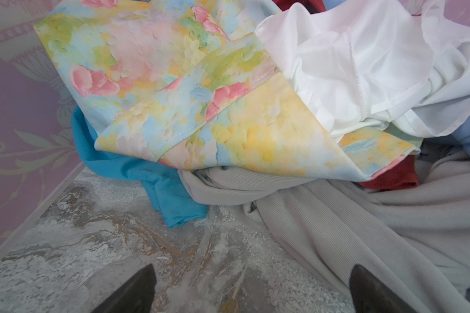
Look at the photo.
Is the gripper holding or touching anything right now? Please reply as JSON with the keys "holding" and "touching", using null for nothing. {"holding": null, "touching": null}
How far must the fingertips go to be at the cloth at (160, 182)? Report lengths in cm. 13.0 centimeters.
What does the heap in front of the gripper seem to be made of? Fabric
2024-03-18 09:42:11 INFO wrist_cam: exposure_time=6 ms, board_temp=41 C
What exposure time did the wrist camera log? 6 ms
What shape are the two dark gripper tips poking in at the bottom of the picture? Rounded at the ends
